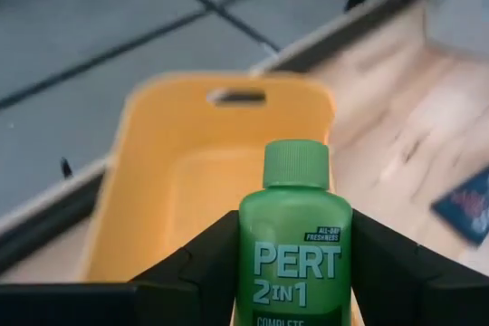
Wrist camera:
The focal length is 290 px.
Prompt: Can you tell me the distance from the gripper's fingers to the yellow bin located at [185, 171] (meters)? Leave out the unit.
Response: 0.165

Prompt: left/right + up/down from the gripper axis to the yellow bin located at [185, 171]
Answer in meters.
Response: left: 0.081; down: 0.036

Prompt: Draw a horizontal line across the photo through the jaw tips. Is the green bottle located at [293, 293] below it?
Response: yes

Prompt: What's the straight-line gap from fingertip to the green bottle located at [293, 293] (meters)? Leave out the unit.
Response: 0.033

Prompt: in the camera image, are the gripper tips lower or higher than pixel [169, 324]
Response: higher

